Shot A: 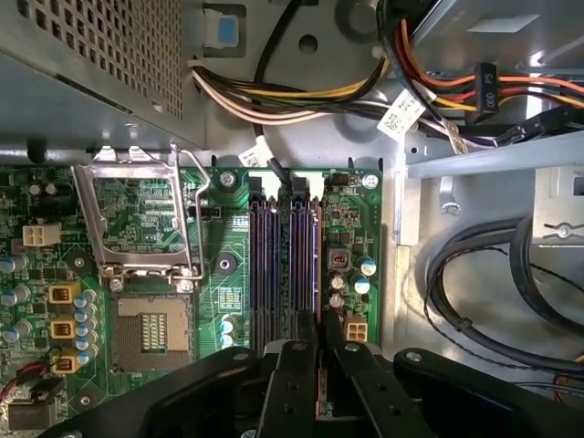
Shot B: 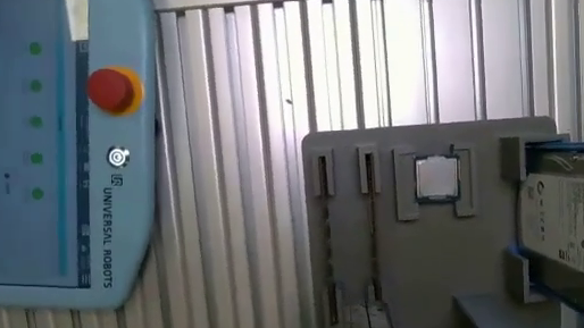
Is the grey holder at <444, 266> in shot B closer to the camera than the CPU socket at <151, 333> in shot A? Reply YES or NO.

NO

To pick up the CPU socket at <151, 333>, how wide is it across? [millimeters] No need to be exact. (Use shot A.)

42 millimetres

